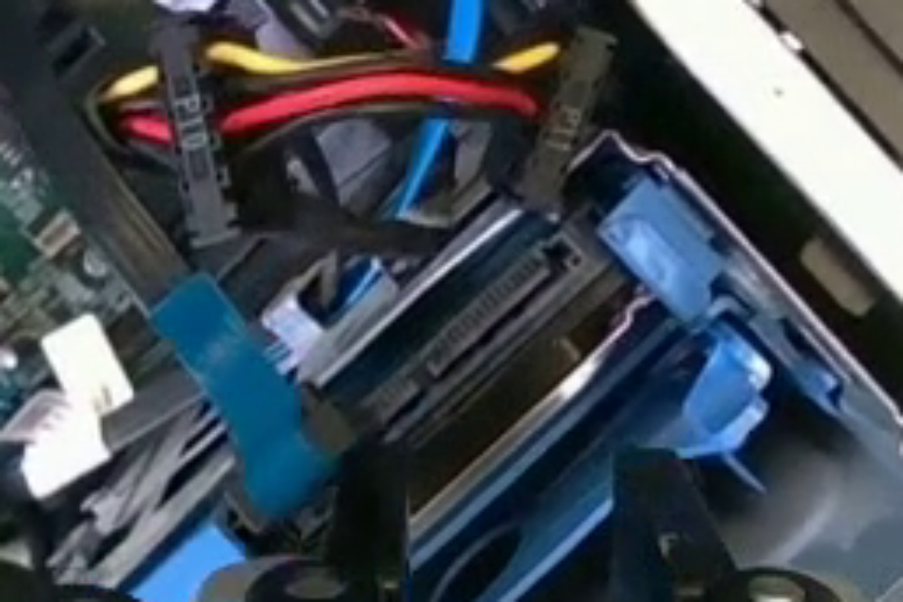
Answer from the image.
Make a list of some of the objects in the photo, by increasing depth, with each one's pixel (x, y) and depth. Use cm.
- black power connector: [204, 183]; 14.3 cm
- black cable: [299, 211]; 15.6 cm
- black power connector: [586, 64]; 16.9 cm

